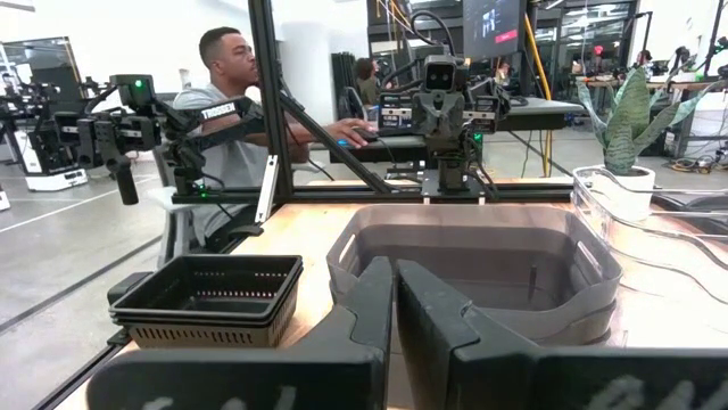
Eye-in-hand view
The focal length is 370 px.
What's the distance from my viewpoint to pixel (96,25)? Roughly is fine. Write numbers in words.
three hundred ninety-nine centimetres

What's the distance from my viewpoint to pixel (247,133)? Roughly is fine. Write numbers in words.
eighty-four centimetres

What's the distance from my viewpoint to pixel (693,167)? Roughly is fine. Write numbers in words.
three hundred twenty-two centimetres

What's the distance from my viewpoint to pixel (455,85)? Roughly is fine. Write numbers in words.
fifty-eight centimetres

What's the distance from my viewpoint to pixel (432,368)? Roughly is fine. Write numbers in words.
eight centimetres

What's the distance from my viewpoint to pixel (487,213)? Roughly is fine. Write numbers in words.
thirty-five centimetres

Report the depth value at pixel (51,304). Roughly is fine. Write numbers in words.
two hundred two centimetres

Find the distance between pixel (487,213) and pixel (432,368). Roughly is fine. Write numbers in words.
thirty centimetres

